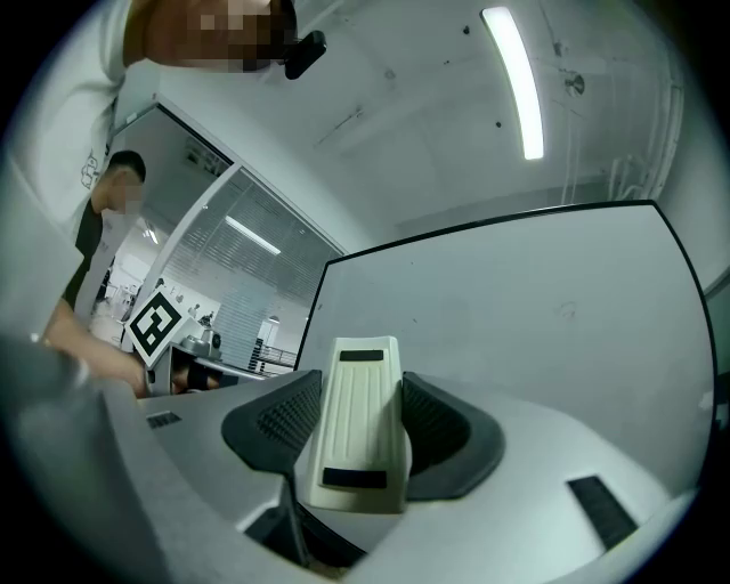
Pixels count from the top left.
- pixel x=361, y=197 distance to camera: 83.7 in
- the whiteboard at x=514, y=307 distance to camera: 11.0 in
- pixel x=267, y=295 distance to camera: 46.0 in
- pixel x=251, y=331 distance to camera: 41.4 in
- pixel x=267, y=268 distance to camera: 46.3 in
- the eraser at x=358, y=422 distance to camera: 3.3 in
